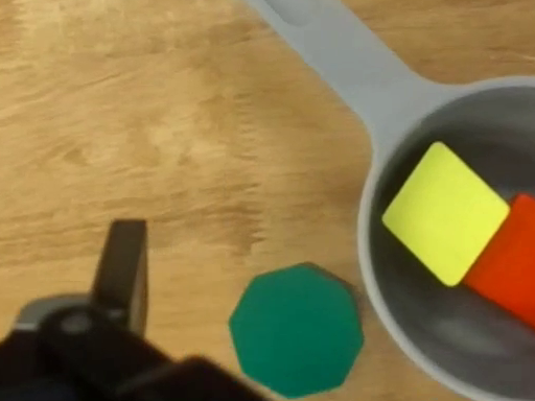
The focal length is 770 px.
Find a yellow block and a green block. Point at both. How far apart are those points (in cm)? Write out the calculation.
Yellow block: at (447, 211), depth ~ 21.8 cm
Green block: at (294, 324), depth ~ 22.3 cm
Gap in the image plane ~ 5.4 cm
Depth gap = 22.3 - 21.8 = 0.5 cm
Straight-line distance = sqrt(gap in the image plane**2 + depth gap**2) = sqrt(5.4**2 + 0.5**2) = 5.4 cm
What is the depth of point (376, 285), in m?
0.200
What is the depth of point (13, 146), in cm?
28.5
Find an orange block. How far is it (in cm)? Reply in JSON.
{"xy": [512, 274], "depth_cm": 22.0}
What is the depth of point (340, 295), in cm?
22.1
